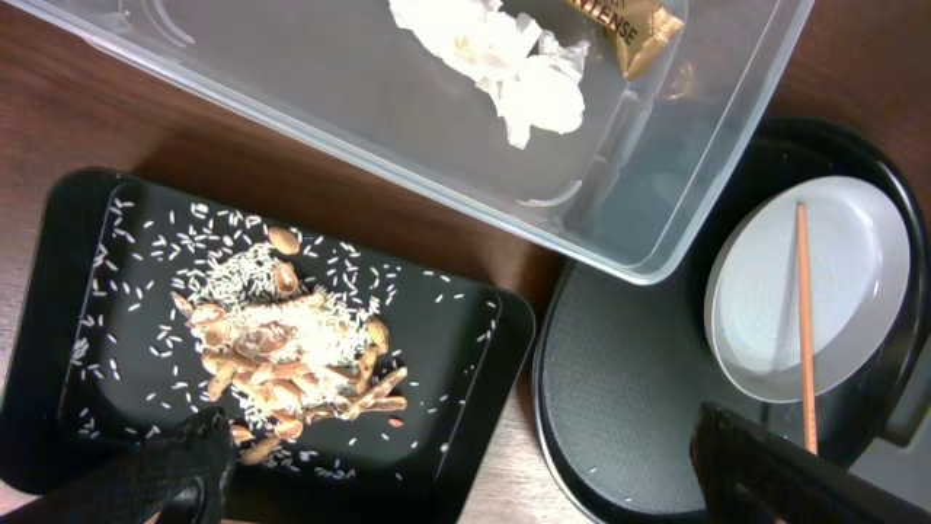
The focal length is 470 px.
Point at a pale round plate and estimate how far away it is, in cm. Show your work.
Location: (858, 237)
Edge pixels: (725, 370), (892, 202)
Apparent span = √((892 − 725)² + (370 − 202)²) = 237 px
True span ≈ 18.5 cm
Depth = focal length × true span / apparent span = 470 × 18.5 / 237 = 36.7 cm
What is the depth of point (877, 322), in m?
0.398
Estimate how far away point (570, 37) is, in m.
0.301
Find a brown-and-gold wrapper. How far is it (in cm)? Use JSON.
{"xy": [642, 24], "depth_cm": 28.0}
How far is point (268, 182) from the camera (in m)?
0.287
